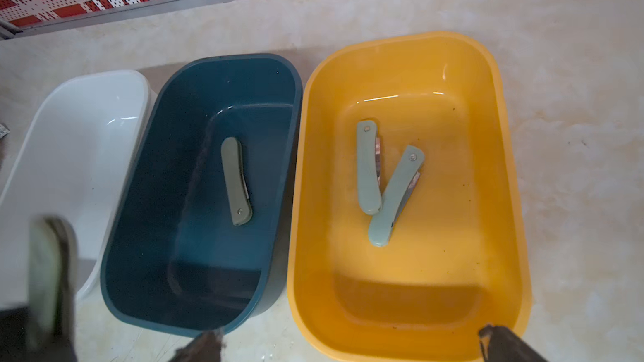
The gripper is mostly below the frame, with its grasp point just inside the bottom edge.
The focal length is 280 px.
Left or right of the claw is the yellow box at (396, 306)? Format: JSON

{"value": "right"}

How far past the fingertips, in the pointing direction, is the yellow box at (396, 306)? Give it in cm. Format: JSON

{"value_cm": 11.8}

